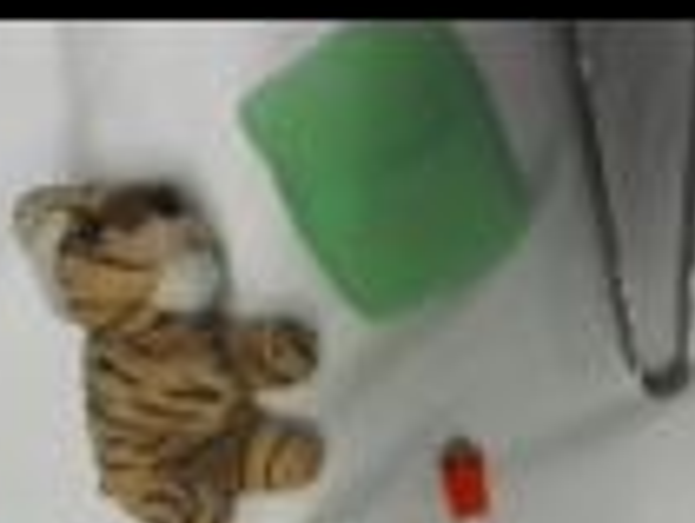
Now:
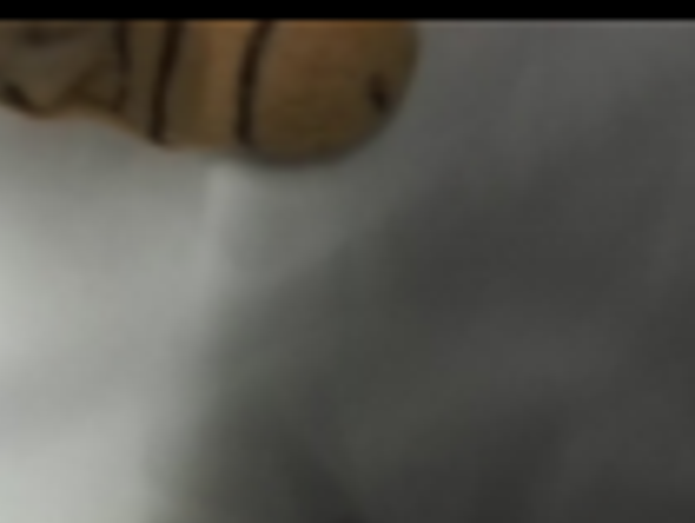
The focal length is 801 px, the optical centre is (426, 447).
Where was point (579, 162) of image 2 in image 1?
[390, 462]
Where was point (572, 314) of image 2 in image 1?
[402, 514]
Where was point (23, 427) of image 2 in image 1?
out of view
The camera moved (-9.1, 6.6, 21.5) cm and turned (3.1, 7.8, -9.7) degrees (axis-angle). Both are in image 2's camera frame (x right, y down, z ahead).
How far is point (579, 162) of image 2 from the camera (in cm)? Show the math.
Same point in image 1: (390, 462)
Lens distortion: small
With the camera's turn undone = (390, 462) rotated by (-3.1, -7.8, 9.7) degrees = (274, 490)
Disparity in y = 490 - 162 = 328 px
Pixels from centre = 490 - 447 = 43 px
Depth = (focal length · move down - pixels from centre · move ahead) / disparity = (801 · 6.6 - 43 · 21.5) / 328 = (5286.6 - 924.5) / 328 = 4362.1 / 328 = 13.3 cm
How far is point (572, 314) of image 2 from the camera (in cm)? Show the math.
Same point in image 1: (402, 514)
Lens distortion: small
With the camera's turn undone = (402, 514) rotated by (-3.1, -7.8, 9.7) degrees = (277, 545)
Disparity in x = 277 - 572 = -295 px
Pixels from centre = 277 - 426 = -149 px
Depth = (focal length · move right - pixels from centre · move ahead) / disparity = (801 · (-9.1) - (-149) · 21.5) / (-295) = (-7289.1 - (-3203.5)) / (-295) = -4085.6 / (-295) = 13.8 cm
